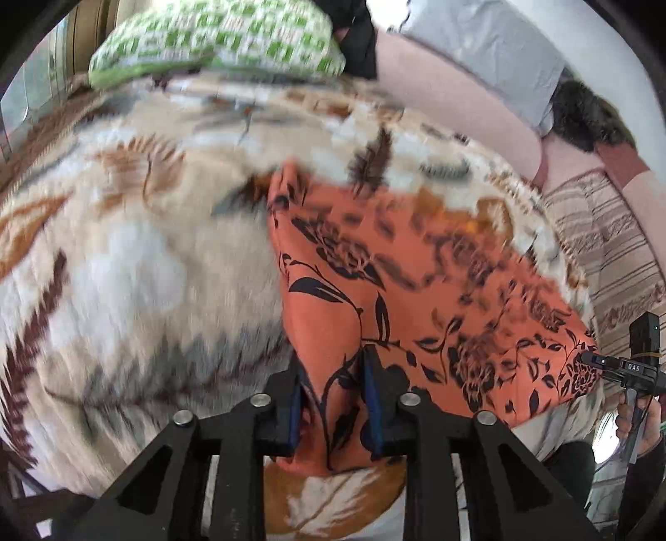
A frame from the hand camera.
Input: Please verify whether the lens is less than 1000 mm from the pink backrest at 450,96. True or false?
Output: true
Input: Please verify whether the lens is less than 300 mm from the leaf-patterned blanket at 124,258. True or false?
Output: true
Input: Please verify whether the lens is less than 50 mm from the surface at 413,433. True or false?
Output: false
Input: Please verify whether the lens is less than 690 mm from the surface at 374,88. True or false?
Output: true
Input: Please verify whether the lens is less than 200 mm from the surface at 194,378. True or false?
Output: true
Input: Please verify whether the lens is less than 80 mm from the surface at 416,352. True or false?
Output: false
